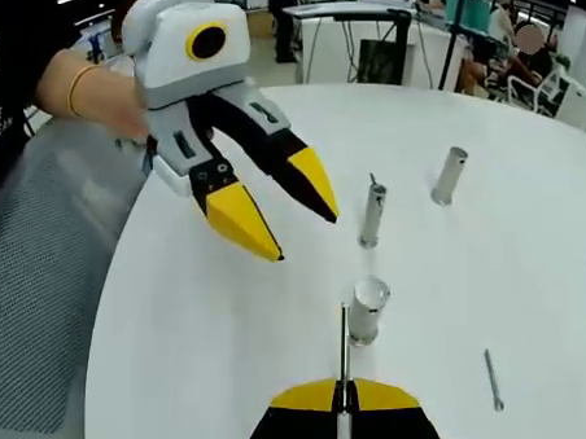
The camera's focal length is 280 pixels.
[INFO] the loose cotter pin seen at (x=493, y=380) vs the spot at (x=419, y=35) closest: the loose cotter pin seen at (x=493, y=380)
[INFO] d(the loose cotter pin seen at (x=493, y=380), the spot at (x=285, y=56)): 372.1 centimeters
[INFO] the spot at (x=196, y=289) camera depth: 22.0 centimeters
[INFO] the spot at (x=285, y=56) distance to camera: 309.7 centimeters
